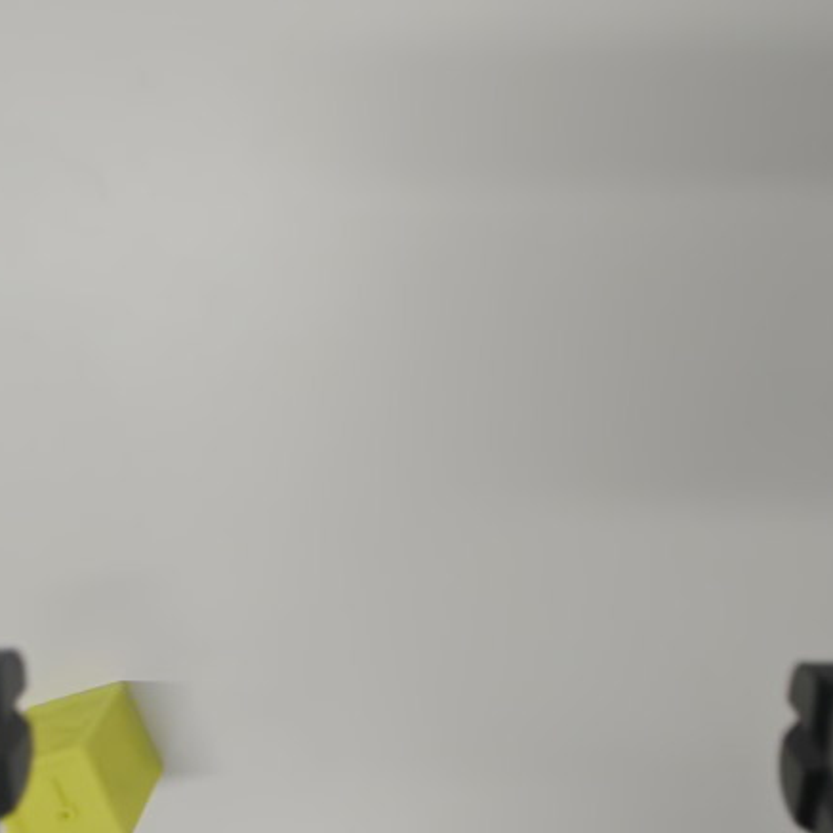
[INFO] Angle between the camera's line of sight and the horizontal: 74°
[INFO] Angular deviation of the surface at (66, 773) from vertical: 83°
